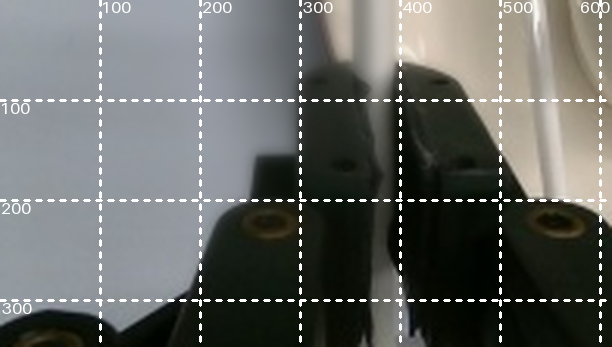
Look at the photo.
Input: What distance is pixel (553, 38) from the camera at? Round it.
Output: Somewhere near 21 cm.
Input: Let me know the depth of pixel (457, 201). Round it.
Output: Depth: 8 cm.
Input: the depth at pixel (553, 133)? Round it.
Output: 20 cm from the camera.
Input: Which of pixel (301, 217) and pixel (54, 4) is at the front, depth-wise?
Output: It's pixel (301, 217).
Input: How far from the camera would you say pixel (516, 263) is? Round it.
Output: It's about 7 cm away.
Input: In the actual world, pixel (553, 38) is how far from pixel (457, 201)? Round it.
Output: Approximately 15 cm.
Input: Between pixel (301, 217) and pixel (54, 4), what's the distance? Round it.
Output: The distance is about 12 cm.
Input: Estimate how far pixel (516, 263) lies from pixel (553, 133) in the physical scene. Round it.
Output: Straight line: 14 cm.
